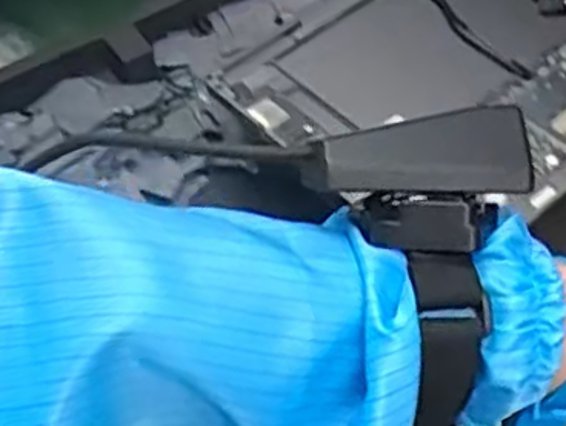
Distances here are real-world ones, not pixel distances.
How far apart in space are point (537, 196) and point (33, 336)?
0.23 metres

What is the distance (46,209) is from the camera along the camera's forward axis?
0.828ft

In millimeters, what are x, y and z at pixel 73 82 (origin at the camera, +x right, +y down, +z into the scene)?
(-125, -78, 533)

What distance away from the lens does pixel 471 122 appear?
0.29 m

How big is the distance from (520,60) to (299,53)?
0.11 m

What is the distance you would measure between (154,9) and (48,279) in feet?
1.12

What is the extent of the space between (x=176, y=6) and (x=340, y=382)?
1.128ft

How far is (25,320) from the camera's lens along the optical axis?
24.8 centimetres

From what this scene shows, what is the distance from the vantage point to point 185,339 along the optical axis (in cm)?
24.9

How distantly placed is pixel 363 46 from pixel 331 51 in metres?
0.02

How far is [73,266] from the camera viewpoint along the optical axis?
24.9 centimetres

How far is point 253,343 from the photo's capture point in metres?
0.26

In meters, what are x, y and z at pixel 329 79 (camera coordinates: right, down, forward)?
(0.024, -0.070, 0.469)

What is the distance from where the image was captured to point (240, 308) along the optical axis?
10.19 inches

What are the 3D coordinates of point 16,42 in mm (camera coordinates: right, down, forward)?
(-183, -117, 613)

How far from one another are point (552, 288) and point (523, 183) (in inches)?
1.34

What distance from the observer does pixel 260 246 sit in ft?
0.89

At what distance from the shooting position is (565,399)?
304mm
